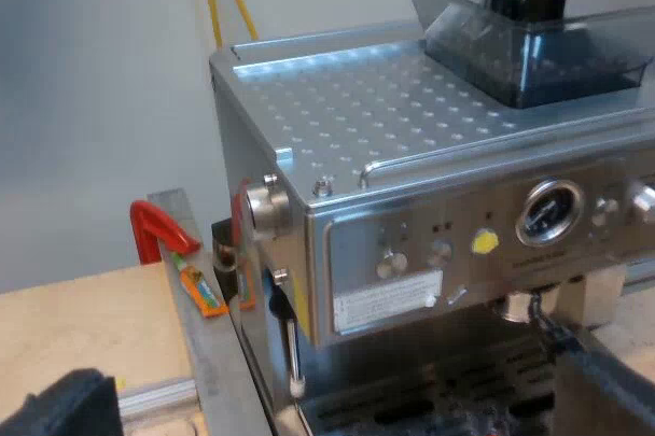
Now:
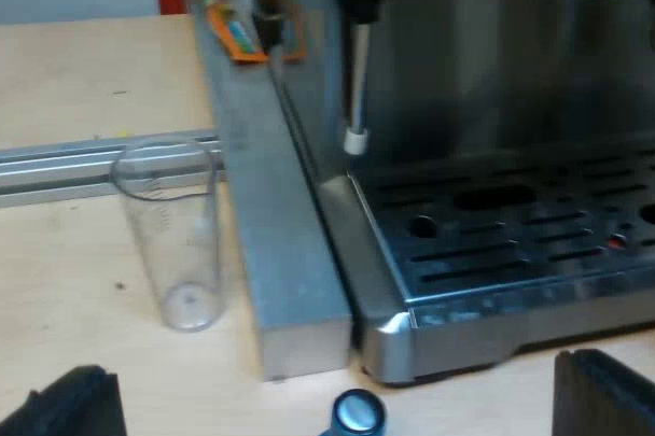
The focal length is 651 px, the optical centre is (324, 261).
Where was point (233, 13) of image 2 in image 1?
[200, 275]
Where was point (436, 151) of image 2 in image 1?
[358, 378]
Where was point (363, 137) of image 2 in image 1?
[302, 383]
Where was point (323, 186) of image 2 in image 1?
[278, 415]
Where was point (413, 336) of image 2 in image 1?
out of view
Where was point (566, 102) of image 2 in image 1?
[445, 332]
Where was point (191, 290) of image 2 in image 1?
out of view
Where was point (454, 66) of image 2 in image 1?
hidden
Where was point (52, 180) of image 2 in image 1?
hidden
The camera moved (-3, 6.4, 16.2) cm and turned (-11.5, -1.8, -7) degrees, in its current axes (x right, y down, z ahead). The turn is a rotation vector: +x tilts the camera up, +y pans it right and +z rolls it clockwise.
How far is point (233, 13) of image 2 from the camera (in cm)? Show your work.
Same point in image 1: (200, 275)
Lens distortion: small
With the camera's turn undone = (200, 275) rotated by (11.5, 1.8, 7) degrees = (226, 129)
Parallax in y = 129 - 13 = 116 px
Pixels from centre = 129 - 261 = -132 px
Depth = (focal length * move down - pixels from centre * move ahead) / parallax = (651 * 6.4 - (-132) * 16.2) / 116 = (4166.4 - (-2138.4)) / 116 = 6304.8 / 116 = 54.4 cm
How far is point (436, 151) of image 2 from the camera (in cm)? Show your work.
Same point in image 1: (358, 378)
Lens distortion: small
With the camera's turn undone = (358, 378) rotated by (11.5, 1.8, 7) degrees = (371, 251)
Parallax in y = 251 - 151 = 100 px
Pixels from centre = 251 - 261 = -10 px
Depth = (focal length * move down - pixels from centre * move ahead) / parallax = (651 * 6.4 - (-10) * 16.2) / 100 = (4166.4 - (-162)) / 100 = 4328.4 / 100 = 43.3 cm
